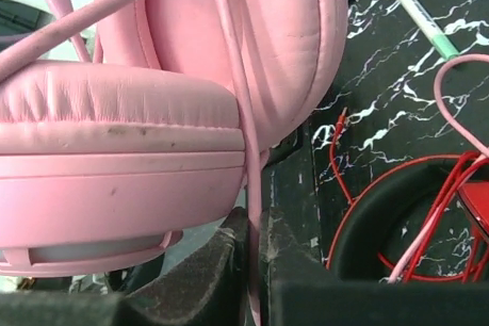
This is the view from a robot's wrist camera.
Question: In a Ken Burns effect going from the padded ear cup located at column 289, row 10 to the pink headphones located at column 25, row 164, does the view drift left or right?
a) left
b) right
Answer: a

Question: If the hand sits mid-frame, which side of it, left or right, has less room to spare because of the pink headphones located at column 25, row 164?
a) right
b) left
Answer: b

